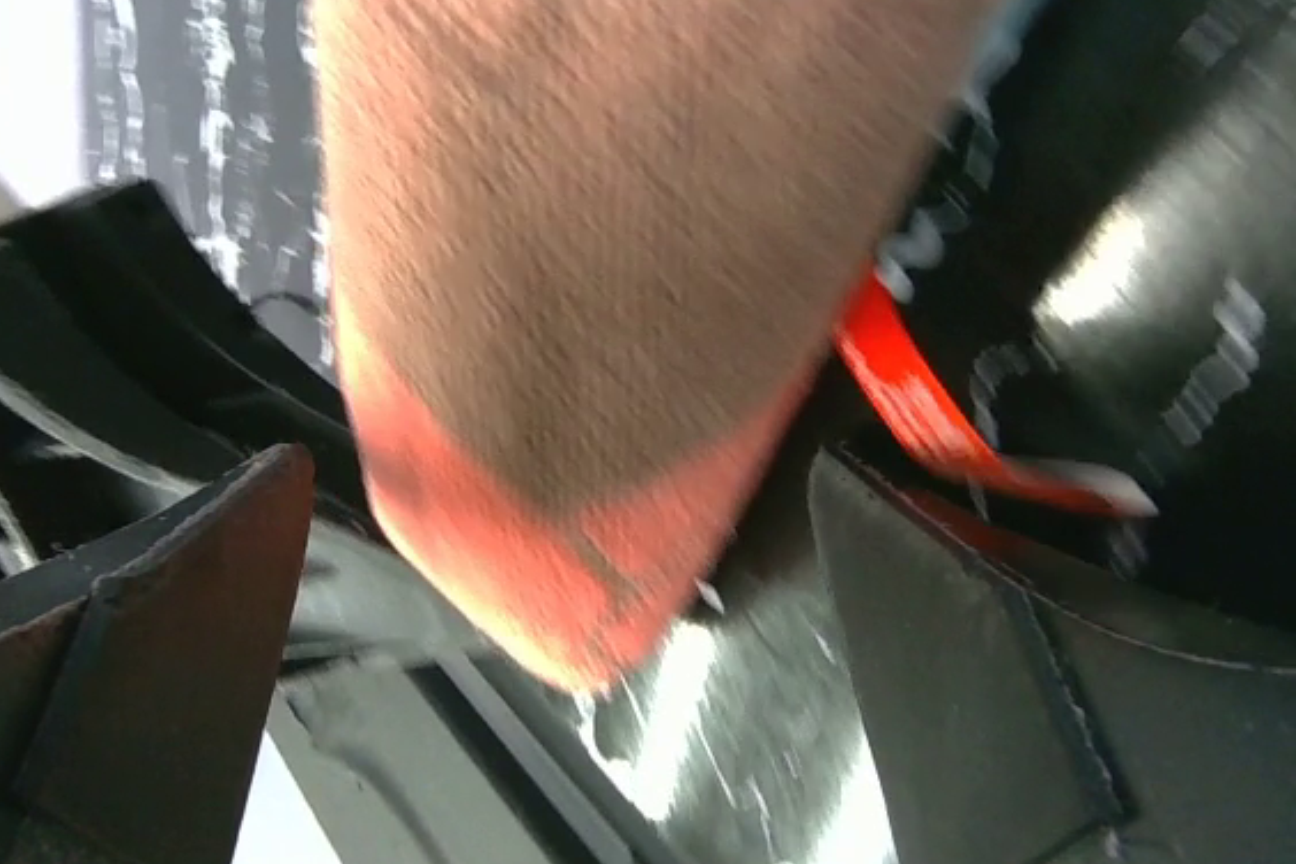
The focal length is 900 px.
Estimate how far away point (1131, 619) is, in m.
0.078
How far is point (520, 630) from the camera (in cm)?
15.1
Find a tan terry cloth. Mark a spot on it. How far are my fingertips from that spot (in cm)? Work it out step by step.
Where the fingertips would meet: pixel (559, 469), depth ~ 14.9 cm
Tan terry cloth: pixel (630, 125), depth ~ 9.1 cm
Forward = object depth - fingertip depth = 9.1 - 14.9 = -5.8 cm
Right of the fingertips ~ 0.8 cm
Down from the fingertips ~ -4.2 cm
Total distance = sqrt(forward**2 + right**2 + down**2) = sqrt((-5.8)**2 + 0.8**2 + (-4.2)**2) = 7.2 cm
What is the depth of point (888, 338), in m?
0.130
